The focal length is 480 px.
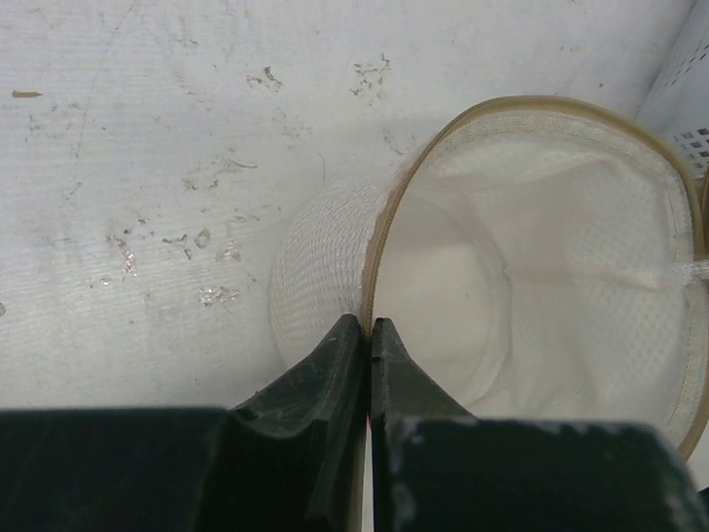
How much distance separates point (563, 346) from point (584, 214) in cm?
6.6

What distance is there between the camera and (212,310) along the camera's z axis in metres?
0.268

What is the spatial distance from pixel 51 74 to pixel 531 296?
278 mm

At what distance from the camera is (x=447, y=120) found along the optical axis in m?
0.331

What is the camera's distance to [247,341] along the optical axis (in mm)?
271

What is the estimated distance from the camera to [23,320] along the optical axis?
24.1 cm

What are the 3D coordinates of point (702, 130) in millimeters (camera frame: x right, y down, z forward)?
(245, -96, 320)

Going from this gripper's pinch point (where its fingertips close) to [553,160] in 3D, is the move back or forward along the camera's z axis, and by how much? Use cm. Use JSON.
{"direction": "forward", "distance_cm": 4.3}

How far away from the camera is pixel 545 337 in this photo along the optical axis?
0.789 ft

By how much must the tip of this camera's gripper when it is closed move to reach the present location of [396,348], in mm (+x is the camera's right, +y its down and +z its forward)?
(5, 0, -38)

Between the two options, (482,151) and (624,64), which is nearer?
(482,151)

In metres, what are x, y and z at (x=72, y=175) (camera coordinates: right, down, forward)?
(-0.145, -0.047, 0.256)

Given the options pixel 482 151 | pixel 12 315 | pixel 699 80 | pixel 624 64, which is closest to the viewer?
pixel 482 151

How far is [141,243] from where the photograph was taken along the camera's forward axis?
0.859ft

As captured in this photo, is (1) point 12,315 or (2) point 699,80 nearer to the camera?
(1) point 12,315

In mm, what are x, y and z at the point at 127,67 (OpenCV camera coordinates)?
(-124, -109, 272)

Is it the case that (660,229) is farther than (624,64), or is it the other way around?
(624,64)

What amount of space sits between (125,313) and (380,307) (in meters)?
0.140

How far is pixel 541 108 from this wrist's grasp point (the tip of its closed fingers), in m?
0.100

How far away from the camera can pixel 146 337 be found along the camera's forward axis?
25.6cm

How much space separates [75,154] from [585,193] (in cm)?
25.4

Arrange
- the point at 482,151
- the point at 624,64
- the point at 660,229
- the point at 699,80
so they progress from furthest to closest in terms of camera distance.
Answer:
the point at 624,64, the point at 699,80, the point at 660,229, the point at 482,151

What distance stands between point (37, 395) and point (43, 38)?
7.22 inches

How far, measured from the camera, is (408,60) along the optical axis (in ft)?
1.073

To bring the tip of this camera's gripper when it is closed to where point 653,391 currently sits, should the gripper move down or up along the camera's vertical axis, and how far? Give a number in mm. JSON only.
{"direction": "down", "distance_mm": 36}

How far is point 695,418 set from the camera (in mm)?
190

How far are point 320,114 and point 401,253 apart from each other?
0.100 metres
